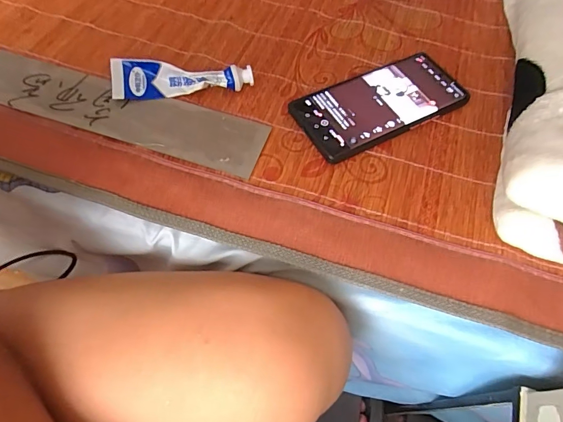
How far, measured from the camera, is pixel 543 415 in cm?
24.5

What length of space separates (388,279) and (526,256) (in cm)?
11.3

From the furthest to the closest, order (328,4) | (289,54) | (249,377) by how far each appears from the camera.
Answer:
(328,4)
(289,54)
(249,377)

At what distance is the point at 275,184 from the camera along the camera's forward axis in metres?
0.313

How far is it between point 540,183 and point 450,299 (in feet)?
0.330

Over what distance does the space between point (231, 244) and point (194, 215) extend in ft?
0.126

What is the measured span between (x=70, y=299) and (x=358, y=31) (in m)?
0.381

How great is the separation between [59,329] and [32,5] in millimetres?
370

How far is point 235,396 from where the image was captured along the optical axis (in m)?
0.213

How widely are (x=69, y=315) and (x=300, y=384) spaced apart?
160mm

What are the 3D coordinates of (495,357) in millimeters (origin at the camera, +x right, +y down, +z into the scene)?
(159, 109, 275)

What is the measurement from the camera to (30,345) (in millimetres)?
252

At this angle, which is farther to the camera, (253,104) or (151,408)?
(253,104)

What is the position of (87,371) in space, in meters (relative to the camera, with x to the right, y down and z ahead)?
(-0.115, 0.095, 0.232)

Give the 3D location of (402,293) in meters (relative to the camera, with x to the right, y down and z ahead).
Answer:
(0.086, 0.059, 0.267)

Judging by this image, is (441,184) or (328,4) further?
(328,4)

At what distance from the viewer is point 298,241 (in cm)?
28.5

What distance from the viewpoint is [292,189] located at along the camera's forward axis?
12.20 inches

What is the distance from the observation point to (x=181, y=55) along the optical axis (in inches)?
15.57

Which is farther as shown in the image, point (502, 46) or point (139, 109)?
point (502, 46)

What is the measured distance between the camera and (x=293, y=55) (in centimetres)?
40.2

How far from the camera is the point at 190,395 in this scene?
0.215m

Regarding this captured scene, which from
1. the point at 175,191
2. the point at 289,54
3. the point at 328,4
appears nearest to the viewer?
the point at 175,191
